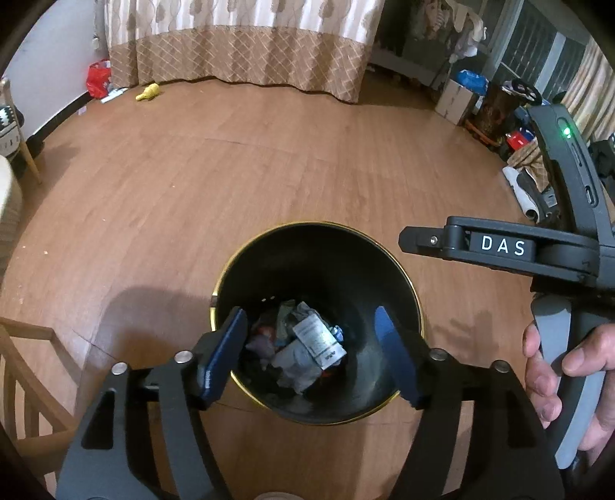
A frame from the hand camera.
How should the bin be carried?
Upright, gripped by its rim

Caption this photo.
Gripper above a gold-rimmed bin

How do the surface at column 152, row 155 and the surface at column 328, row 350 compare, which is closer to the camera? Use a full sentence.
Between the surface at column 152, row 155 and the surface at column 328, row 350, the one that comes first in depth is the surface at column 328, row 350.

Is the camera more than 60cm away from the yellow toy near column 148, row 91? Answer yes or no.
yes

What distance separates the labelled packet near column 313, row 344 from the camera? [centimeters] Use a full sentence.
Looking through the camera, the labelled packet near column 313, row 344 is about 41.3cm away.

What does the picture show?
A gripper is held over a round black bin with crumpled rubbish in it, on a wood-look floor in a room with patterned curtains.

